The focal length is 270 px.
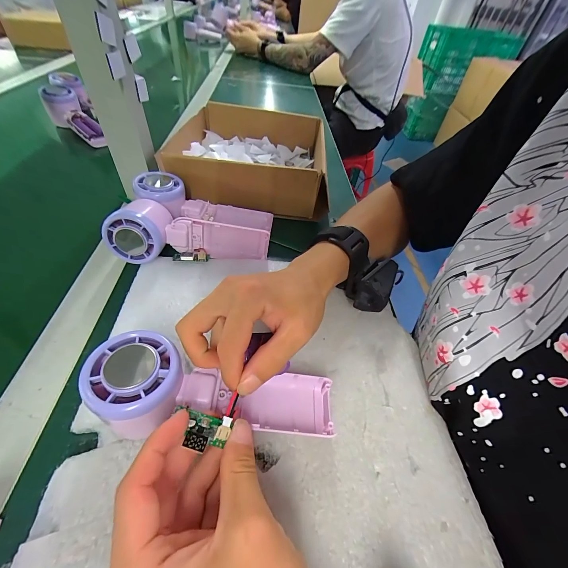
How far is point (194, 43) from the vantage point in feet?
4.239

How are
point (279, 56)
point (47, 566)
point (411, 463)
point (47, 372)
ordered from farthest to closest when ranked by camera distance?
point (279, 56)
point (47, 372)
point (411, 463)
point (47, 566)

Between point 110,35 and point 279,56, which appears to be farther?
point 279,56

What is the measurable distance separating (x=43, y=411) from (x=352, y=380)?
241 mm

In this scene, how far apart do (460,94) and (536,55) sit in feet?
8.726

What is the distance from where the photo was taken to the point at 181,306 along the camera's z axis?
10.58 inches

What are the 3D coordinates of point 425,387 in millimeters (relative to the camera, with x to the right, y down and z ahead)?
(121, 89, 237)

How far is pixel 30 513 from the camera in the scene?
169mm

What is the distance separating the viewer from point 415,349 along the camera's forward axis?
26.1 cm

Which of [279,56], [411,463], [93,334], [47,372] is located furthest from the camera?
[279,56]

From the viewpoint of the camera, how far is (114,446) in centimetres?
18.7

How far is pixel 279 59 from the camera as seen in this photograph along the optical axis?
3.383ft

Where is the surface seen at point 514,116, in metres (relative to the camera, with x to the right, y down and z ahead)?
(0.169, -0.123, 0.202)

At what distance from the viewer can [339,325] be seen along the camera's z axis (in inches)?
10.69

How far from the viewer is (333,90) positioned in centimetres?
134.5

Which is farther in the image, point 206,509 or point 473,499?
point 473,499

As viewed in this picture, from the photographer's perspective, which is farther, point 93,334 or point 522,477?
point 93,334

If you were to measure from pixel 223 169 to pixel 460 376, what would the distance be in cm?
32.3

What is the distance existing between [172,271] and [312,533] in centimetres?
24.8

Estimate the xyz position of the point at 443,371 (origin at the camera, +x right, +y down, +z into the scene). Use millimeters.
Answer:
(121, 66, 209)

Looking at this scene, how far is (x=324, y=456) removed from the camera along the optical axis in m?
0.198

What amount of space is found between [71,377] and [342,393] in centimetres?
22.2

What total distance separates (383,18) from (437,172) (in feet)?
3.559
